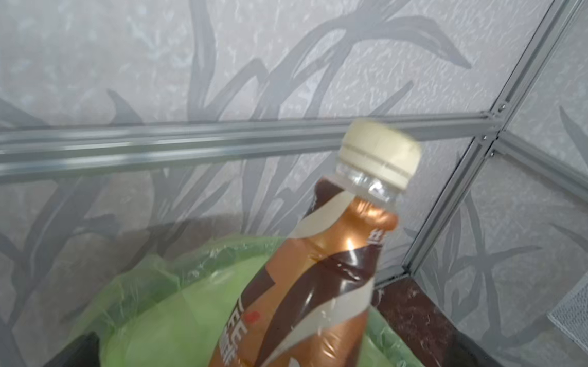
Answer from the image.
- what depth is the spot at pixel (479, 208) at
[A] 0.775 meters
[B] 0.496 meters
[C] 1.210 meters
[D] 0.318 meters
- A
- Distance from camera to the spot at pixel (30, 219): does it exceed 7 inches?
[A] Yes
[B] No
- A
